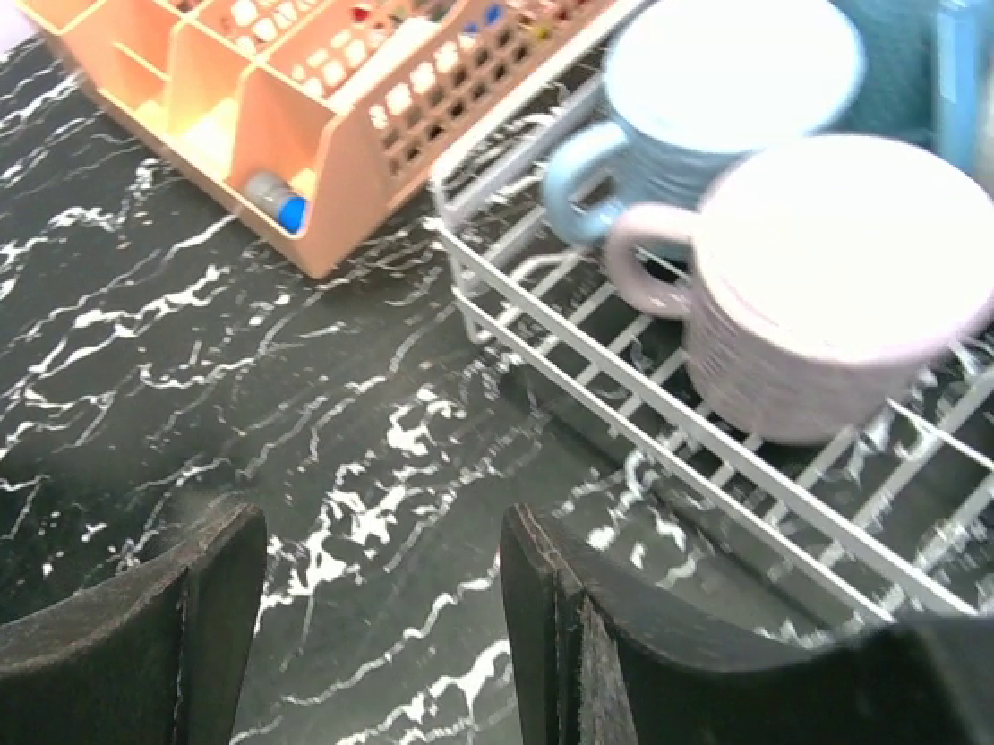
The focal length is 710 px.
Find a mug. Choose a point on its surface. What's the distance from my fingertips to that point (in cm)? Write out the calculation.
Where the fingertips would meet: pixel (383, 516), depth ~ 14.9 cm
Mug: pixel (840, 276), depth ~ 24.5 cm
Forward = object depth - fingertip depth = 24.5 - 14.9 = 9.6 cm
Right of the fingertips ~ 15.5 cm
Down from the fingertips ~ -7.3 cm
Total distance = sqrt(forward**2 + right**2 + down**2) = sqrt(9.6**2 + 15.5**2 + (-7.3)**2) = 19.6 cm
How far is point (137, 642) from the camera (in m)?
0.079
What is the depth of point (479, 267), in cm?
30.9
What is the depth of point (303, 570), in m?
0.383
